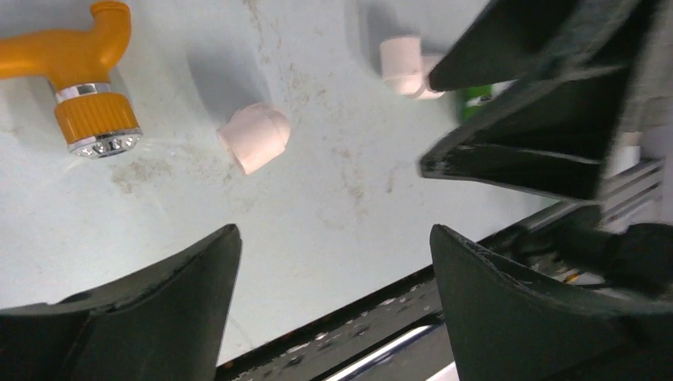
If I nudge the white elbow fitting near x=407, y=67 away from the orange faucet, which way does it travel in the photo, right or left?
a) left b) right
b
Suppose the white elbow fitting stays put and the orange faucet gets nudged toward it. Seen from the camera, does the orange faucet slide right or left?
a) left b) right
b
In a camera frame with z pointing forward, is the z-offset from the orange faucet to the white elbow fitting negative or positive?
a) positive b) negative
a
